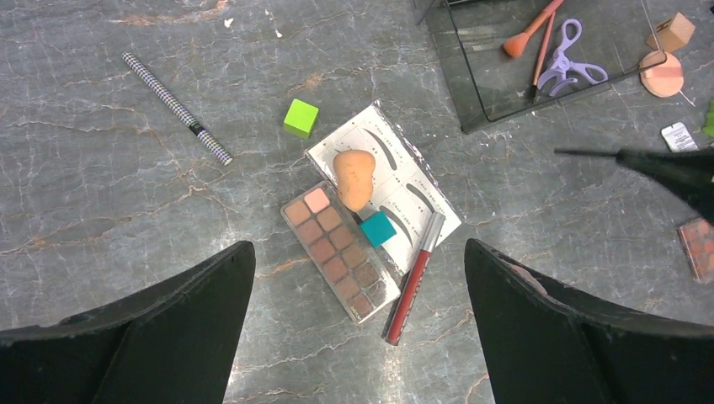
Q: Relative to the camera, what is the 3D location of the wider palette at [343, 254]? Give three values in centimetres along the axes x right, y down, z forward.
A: -1.8, 4.8, 33.9
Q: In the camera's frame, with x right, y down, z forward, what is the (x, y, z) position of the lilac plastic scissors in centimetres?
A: 21.6, -15.0, 39.3
